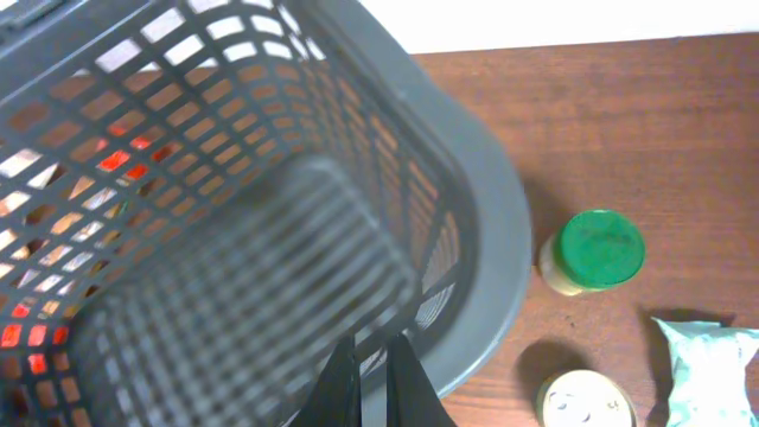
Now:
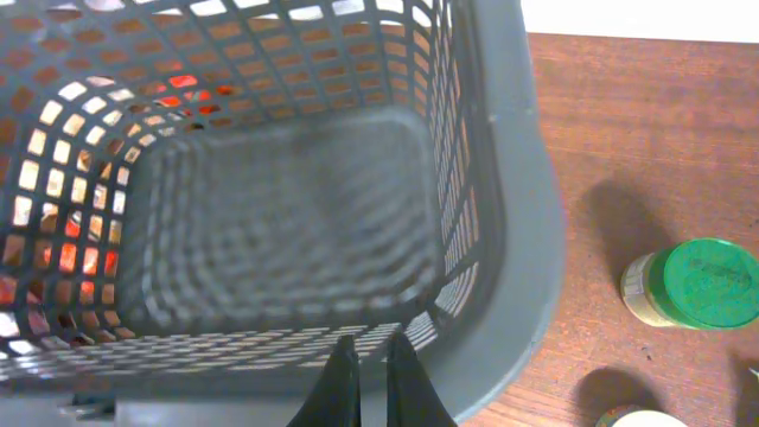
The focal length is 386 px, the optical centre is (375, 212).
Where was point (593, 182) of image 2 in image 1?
hidden
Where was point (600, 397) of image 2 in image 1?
[537, 369]
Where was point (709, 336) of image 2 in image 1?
[618, 296]
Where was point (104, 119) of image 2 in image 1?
[28, 185]
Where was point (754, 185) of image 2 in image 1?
[631, 160]
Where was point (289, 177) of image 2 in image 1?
[226, 215]
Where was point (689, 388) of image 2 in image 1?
[609, 345]
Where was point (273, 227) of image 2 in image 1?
[215, 265]
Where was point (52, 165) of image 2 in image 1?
out of view
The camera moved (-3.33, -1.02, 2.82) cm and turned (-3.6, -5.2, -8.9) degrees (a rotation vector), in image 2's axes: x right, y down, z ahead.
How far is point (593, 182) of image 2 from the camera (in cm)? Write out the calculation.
Match in image 1: hidden, so can't triangulate
Depth by eye ~ 39.5 cm
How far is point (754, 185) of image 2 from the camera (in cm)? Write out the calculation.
Match in image 1: (631, 160)
Lens distortion: small
Corrected for the turn = (631, 160) rotated by (3.6, 5.2, 8.9) degrees = (694, 177)
Parallax in x = 694 - 754 = -60 px
Pixels from centre = 694 - 375 = 319 px
Depth = (focal length * move right - pixels from centre * move ahead) / parallax = (386 * (-3.33) - 319 * 2.82) / (-60) = (-1285.38 - 899.58) / (-60) = -2184.96 / (-60) = 36.4 cm
